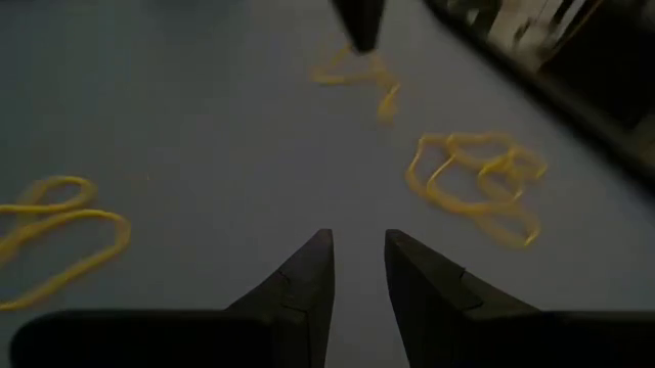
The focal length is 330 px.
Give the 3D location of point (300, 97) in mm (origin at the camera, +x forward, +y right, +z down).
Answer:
(308, -28, -82)

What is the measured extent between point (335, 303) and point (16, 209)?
7.59 inches

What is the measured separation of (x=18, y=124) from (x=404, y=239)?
11.35 inches

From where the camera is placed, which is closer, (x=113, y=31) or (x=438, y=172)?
(x=438, y=172)

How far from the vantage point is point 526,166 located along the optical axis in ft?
0.958

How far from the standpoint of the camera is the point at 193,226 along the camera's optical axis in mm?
205

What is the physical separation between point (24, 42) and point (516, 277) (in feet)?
1.470

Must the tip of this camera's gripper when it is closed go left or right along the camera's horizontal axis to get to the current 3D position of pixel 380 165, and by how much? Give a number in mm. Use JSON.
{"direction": "right", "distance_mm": 29}

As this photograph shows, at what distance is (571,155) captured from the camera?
12.32 inches

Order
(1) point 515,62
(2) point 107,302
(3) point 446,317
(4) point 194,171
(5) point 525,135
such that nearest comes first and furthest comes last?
1. (3) point 446,317
2. (2) point 107,302
3. (4) point 194,171
4. (5) point 525,135
5. (1) point 515,62

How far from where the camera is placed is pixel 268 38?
0.370m

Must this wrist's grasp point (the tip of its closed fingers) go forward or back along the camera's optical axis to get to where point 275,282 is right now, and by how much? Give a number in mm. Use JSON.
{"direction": "back", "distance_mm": 40}

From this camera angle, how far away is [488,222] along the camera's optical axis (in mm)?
243

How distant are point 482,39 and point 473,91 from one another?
4.46 inches

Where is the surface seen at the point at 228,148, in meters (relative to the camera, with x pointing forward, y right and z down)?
(0.252, -0.077, -0.029)

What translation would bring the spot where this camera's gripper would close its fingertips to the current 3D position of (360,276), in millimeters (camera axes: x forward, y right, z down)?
(91, 8, 36)

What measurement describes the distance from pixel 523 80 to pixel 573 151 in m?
0.111

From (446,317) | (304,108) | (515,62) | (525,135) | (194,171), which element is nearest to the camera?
(446,317)

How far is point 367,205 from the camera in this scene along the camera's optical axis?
0.236 m

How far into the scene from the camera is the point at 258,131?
0.269m

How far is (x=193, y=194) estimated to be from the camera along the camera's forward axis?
220mm

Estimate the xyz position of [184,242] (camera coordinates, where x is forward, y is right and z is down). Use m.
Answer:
(0.197, -0.086, 0.033)

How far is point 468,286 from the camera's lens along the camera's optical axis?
68 mm

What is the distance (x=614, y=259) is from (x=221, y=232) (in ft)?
0.905

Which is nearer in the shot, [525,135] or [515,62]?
[525,135]

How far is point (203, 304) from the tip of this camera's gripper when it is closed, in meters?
0.112

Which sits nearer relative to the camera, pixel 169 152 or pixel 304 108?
pixel 169 152
